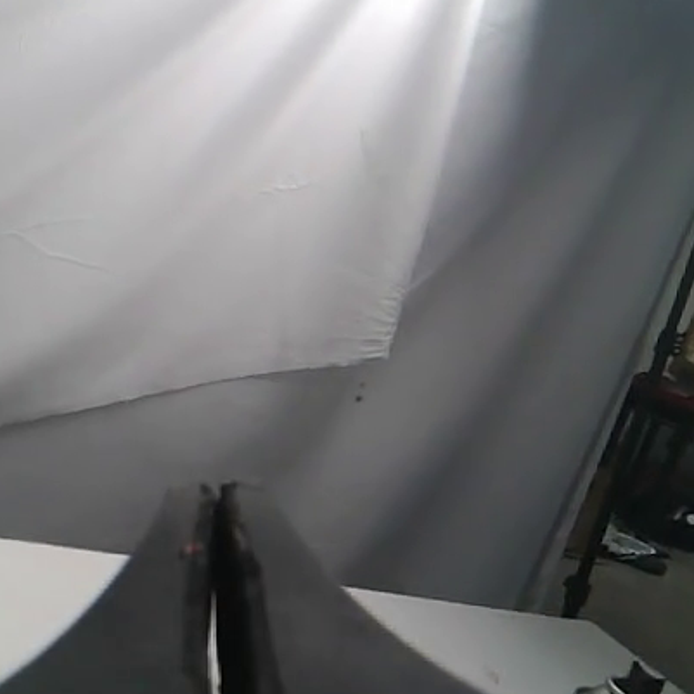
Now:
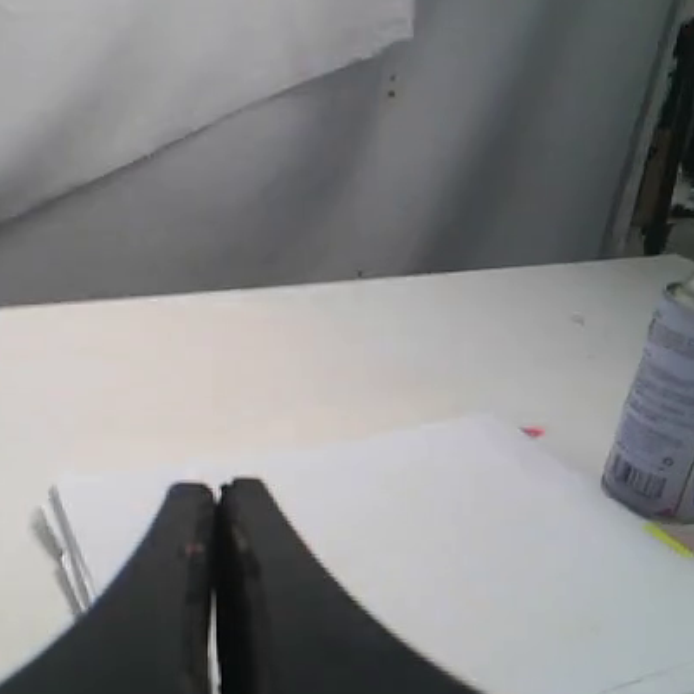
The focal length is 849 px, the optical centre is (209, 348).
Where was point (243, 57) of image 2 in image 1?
[233, 339]
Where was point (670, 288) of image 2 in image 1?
[578, 692]
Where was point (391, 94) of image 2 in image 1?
[359, 399]
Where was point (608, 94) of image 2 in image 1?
[551, 446]
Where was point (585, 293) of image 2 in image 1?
[505, 642]
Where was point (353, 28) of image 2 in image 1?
[336, 338]
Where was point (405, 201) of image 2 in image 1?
[353, 498]
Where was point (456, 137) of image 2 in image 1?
[409, 451]
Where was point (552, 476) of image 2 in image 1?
out of view
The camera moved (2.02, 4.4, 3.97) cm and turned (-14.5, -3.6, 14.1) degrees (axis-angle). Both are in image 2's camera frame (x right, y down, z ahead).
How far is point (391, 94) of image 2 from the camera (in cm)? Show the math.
Same point in image 1: (359, 399)
Lens distortion: small
Corrected for the turn = (359, 399) rotated by (14.5, 3.6, -14.1) degrees = (400, 137)
Shift in y = 137 - 94 = 43 px
Pixels from centre = 137 - 348 = -211 px
Depth = (focal length * move down - pixels from centre * move ahead) / shift = (849 * 4.4 - (-211) * 3.97) / 43 = (3735.6 - (-837.67)) / 43 = 4573.27 / 43 = 106.4 cm
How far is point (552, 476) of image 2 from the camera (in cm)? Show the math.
Same point in image 1: out of view, so can't triangulate
Estimated depth: about 52.5 cm
